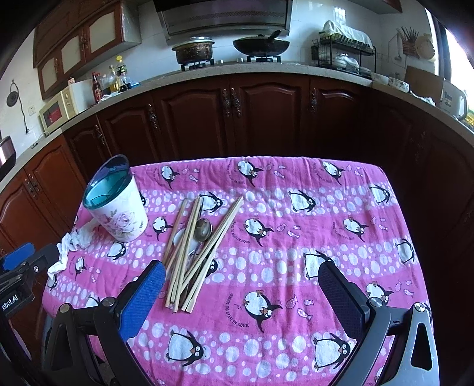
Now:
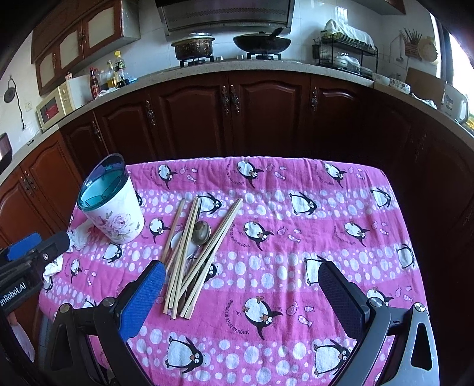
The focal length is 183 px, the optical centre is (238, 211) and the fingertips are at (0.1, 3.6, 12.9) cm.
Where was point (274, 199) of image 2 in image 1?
[273, 197]
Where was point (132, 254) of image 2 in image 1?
[136, 251]
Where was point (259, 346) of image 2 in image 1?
[259, 339]
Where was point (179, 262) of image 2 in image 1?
[181, 258]
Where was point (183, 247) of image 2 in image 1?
[185, 244]
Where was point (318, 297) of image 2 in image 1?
[317, 291]
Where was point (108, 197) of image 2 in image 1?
[113, 196]
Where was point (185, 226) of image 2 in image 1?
[188, 224]
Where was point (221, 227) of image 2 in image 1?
[222, 224]
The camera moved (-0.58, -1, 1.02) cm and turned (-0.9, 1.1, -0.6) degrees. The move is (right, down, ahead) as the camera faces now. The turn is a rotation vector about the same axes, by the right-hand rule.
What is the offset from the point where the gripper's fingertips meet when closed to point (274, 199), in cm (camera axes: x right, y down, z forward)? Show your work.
In image 1: (273, 197)
Lens distortion: small
Corrected for the turn = (273, 197) rotated by (0.9, -1.1, 0.6) degrees = (270, 195)
Disparity in x = 270 - 274 = -4 px, too small to triangulate
Depth: about 36.1 cm
Right of the camera = (x - centre x) * depth / focal length = (274 - 238) * 36.1 / 183 = 7.1 cm
Down from the camera = (y - centre y) * depth / focal length = (199 - 211) * 36.1 / 183 = -2.4 cm
Offset = (right, down, depth) - fingertips = (7.1, -2.4, 36.1) - (0.1, 3.6, 12.9) = (7.0, -6.0, 23.2) cm
Between the fingers? no
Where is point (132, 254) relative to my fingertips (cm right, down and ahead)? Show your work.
In image 1: (136, 251)
Lens distortion: too large to triangulate
Depth: about 29.4 cm
Right of the camera: about -19.8 cm
Down from the camera: about 8.1 cm
Offset = (right, down, depth) - fingertips = (-19.8, 8.1, 29.4) - (0.1, 3.6, 12.9) = (-19.9, 4.5, 16.5) cm
Between the fingers? no
